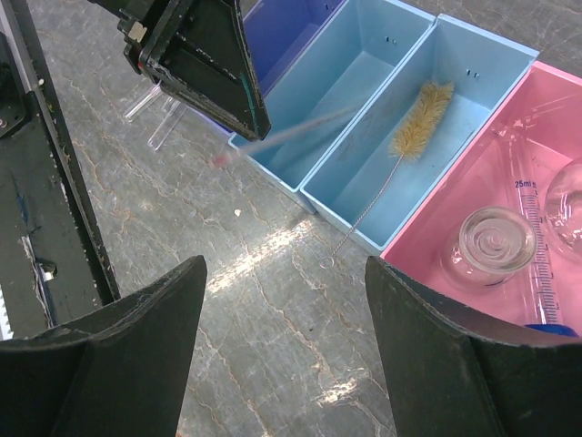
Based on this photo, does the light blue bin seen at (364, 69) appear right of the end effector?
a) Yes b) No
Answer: a) Yes
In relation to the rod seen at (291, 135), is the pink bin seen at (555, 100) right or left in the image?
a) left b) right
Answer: b) right
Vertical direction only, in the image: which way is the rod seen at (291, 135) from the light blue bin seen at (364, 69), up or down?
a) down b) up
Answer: a) down
